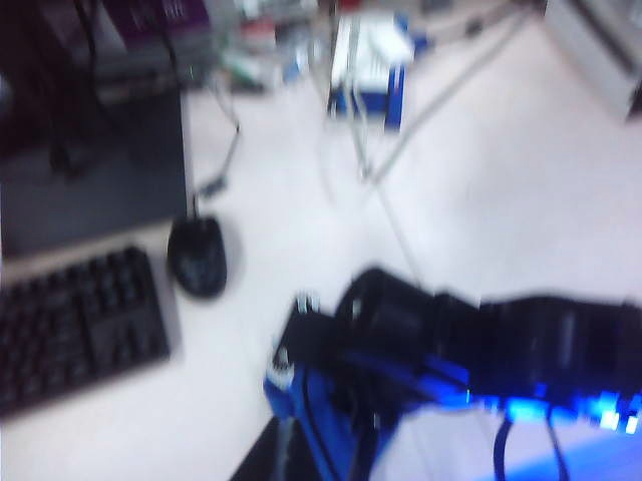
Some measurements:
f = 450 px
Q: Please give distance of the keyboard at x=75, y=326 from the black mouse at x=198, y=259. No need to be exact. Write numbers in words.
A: fourteen centimetres
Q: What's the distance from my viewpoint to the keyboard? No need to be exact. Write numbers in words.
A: forty-seven centimetres
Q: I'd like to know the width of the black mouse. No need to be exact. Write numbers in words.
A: six centimetres
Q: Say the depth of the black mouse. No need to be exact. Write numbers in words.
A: fifty centimetres
